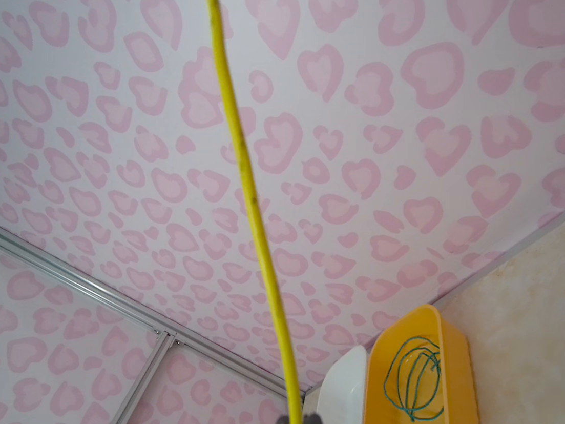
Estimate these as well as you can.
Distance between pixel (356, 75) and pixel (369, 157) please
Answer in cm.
10.9 cm.
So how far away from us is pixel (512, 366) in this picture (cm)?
38.9 cm.
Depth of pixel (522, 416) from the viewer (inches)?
13.6 in.
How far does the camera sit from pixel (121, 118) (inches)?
23.8 in.
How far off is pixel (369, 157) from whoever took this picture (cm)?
50.5 cm.
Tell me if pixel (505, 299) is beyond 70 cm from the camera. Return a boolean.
False
